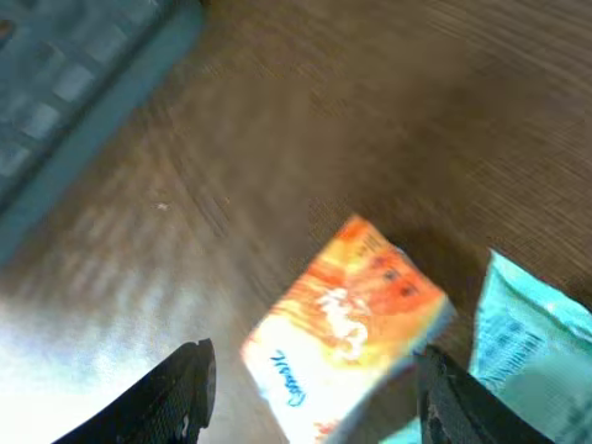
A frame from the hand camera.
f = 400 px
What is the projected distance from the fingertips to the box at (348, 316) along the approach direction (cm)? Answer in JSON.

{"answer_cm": 4.7}

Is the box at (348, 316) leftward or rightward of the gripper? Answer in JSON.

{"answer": "right"}

